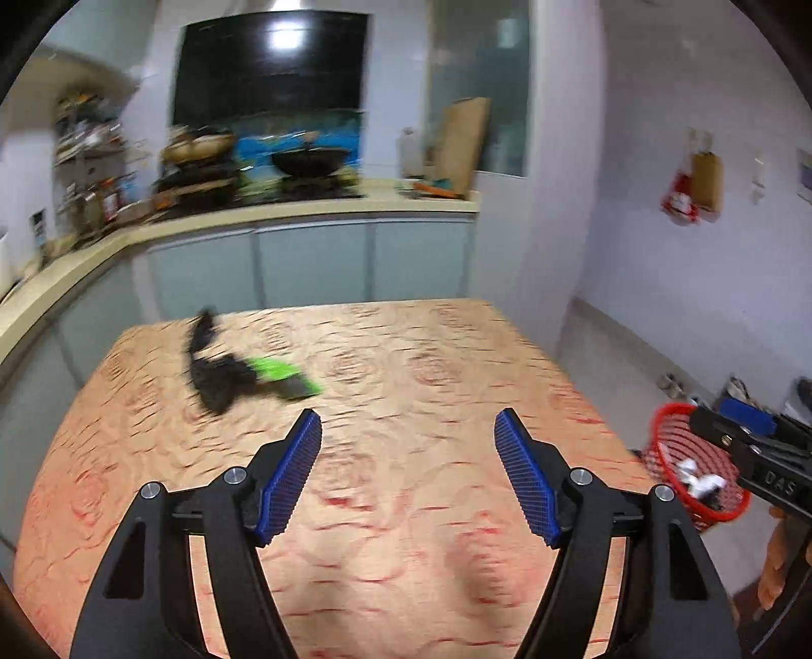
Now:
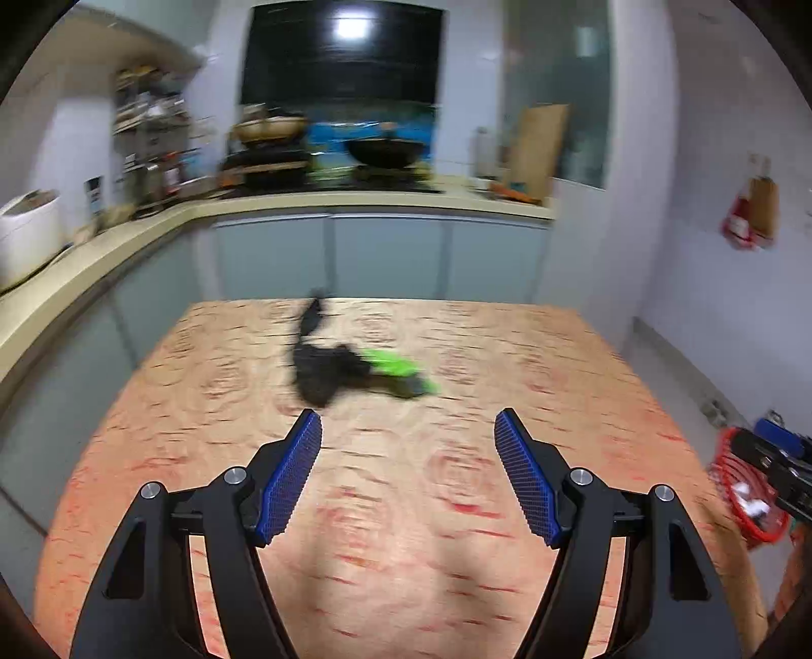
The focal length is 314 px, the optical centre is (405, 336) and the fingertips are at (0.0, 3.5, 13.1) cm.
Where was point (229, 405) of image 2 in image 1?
[148, 418]
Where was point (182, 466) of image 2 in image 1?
[111, 476]
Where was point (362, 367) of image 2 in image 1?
[250, 374]
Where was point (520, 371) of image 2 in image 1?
[413, 366]
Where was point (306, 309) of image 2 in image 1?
[196, 327]
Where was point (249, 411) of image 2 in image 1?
[163, 422]
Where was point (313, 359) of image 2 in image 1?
[204, 371]
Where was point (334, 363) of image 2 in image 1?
[222, 373]
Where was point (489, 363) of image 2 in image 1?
[381, 360]
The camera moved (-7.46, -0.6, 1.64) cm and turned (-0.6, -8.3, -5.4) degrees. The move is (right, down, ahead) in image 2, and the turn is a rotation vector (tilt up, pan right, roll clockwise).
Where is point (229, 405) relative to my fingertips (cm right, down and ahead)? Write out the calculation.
Match in image 1: (148, 418)
Lens distortion: too large to triangulate
Estimated depth ≈ 26.3 cm
Right of the camera ≈ -17.0 cm
Down from the camera ≈ 6.7 cm
From the fingertips = (right, down, depth) - fingertips = (-17.0, 6.7, 26.3) - (0.0, 3.5, 13.1) = (-17.0, 3.2, 13.2) cm
Between the fingers? no
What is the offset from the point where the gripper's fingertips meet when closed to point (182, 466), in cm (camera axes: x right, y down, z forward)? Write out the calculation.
Match in image 1: (111, 476)
Lens distortion: too large to triangulate
Estimated depth ≈ 19.6 cm
Right of the camera ≈ -18.7 cm
Down from the camera ≈ 10.8 cm
From the fingertips = (right, down, depth) - fingertips = (-18.7, 10.8, 19.6) - (0.0, 3.5, 13.1) = (-18.7, 7.3, 6.5) cm
Between the fingers? no
